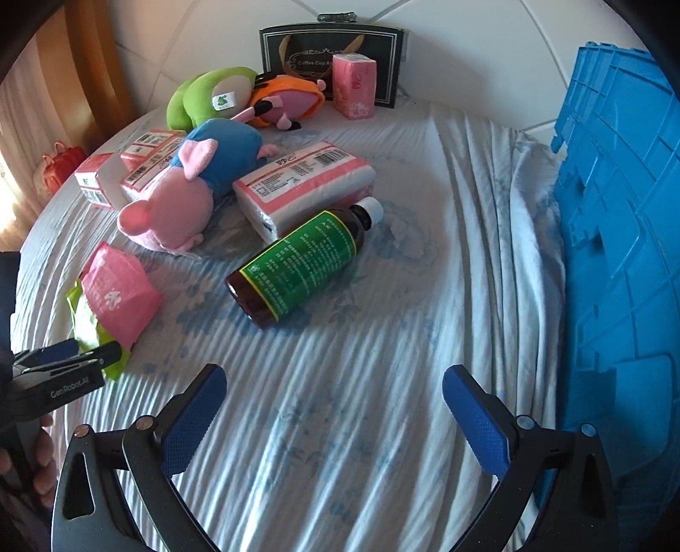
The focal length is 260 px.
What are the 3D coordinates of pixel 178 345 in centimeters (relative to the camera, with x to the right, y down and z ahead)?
(-13.3, 4.7, 19.1)

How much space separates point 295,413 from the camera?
169 millimetres

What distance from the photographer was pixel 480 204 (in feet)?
0.874

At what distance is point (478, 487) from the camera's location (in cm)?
12.6

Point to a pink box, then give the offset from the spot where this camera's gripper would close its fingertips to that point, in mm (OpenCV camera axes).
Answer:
(355, 85), offset (31, -362, 194)

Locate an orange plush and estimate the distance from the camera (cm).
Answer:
[289, 98], 30.9 cm

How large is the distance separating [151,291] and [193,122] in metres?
0.329

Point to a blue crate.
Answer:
[621, 255]

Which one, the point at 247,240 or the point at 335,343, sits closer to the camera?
the point at 335,343

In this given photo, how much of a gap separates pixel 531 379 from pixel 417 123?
43.3 cm

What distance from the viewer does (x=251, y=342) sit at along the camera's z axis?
7.67 inches

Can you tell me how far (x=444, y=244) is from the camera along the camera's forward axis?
0.237m

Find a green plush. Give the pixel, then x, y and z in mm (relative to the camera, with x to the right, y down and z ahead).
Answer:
(204,94), at (-190, -284, 265)

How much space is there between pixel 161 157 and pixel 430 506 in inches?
18.15

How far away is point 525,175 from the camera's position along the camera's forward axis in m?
0.305

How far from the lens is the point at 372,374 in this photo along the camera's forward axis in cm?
18.2

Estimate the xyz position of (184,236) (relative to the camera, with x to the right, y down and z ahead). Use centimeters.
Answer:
(-13.8, -4.9, 20.8)

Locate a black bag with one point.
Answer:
(332,47)

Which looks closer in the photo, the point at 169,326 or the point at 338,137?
the point at 169,326

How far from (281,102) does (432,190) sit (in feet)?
0.822

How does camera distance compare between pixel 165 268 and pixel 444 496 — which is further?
pixel 165 268

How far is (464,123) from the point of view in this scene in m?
0.395

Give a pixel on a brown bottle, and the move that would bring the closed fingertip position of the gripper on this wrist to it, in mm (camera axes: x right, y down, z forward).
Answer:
[298, 263], offset (-27, -54, 49)
